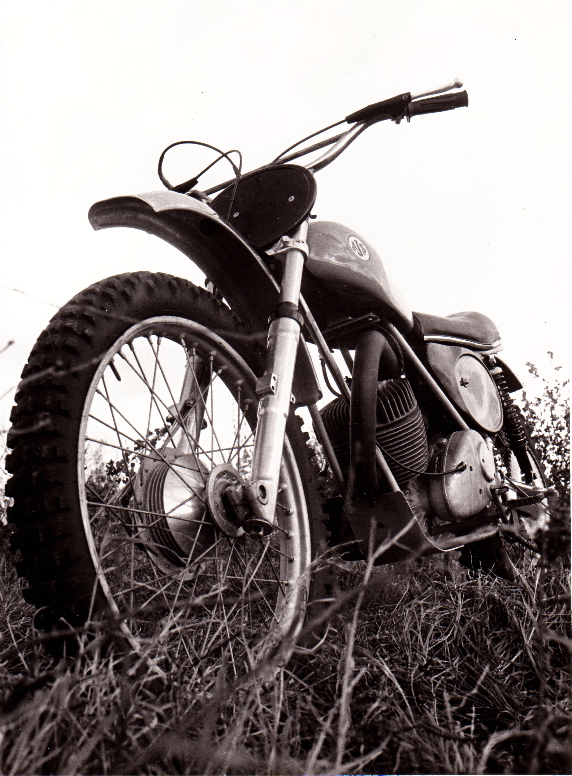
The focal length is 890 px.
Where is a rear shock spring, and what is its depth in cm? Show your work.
Pixel: (513, 424)
Edge pixels: (496, 366), (530, 481)
Apparent span = √((530 − 496)² + (481 − 366)²) = 120 px
Real span ≈ 33.3 cm
Depth = focal length × real span / apparent span = 890 × 33.3 / 120 = 247.0 cm
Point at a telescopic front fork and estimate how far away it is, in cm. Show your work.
Pixel: (278, 384)
Edge pixels: (259, 531), (301, 223)
Apparent span = √((301 − 259)² + (531 − 223)²) = 311 px
Real span ≈ 56.2 cm
Depth = focal length × real span / apparent span = 890 × 56.2 / 311 = 160.8 cm
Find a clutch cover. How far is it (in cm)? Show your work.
Pixel: (464, 482)
Edge pixels: (452, 521), (471, 430)
Apparent span = √((471 − 452)² + (521 − 430)²) = 93 px
Real span ≈ 22.1 cm
Depth = focal length × real span / apparent span = 890 × 22.1 / 93 = 211.5 cm
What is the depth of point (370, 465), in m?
1.812
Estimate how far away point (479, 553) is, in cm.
222.4
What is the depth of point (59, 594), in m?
1.345
